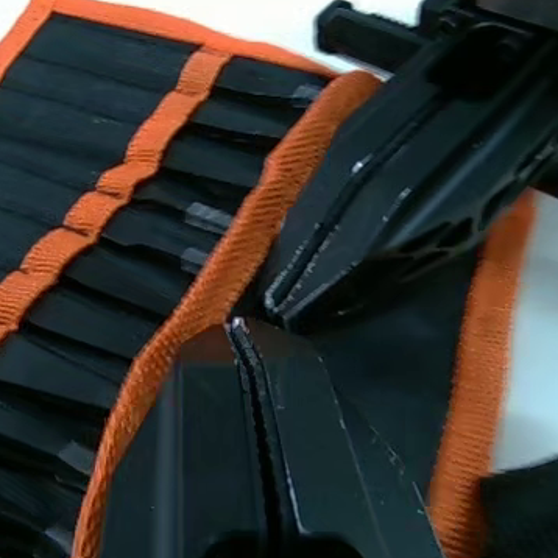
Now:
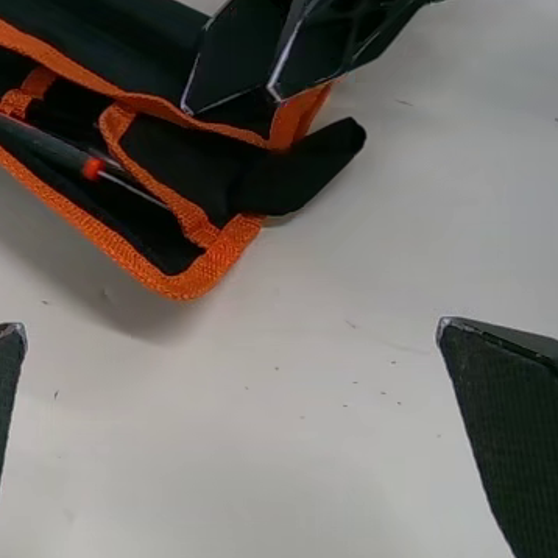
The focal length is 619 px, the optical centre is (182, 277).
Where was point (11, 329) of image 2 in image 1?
on the gripper
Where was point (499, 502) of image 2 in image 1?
on the gripper
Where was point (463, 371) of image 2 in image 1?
on the gripper
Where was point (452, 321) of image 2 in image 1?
on the gripper
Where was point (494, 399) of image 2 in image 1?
on the gripper
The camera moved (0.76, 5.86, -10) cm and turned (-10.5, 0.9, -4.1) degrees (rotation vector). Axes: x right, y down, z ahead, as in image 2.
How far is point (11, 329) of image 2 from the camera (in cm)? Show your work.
Same point in image 1: it moves with the camera, so can't triangulate
Estimated depth ≈ 10.0 cm
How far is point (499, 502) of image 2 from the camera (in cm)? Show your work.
Same point in image 1: it moves with the camera, so can't triangulate
Estimated depth ≈ 8.5 cm
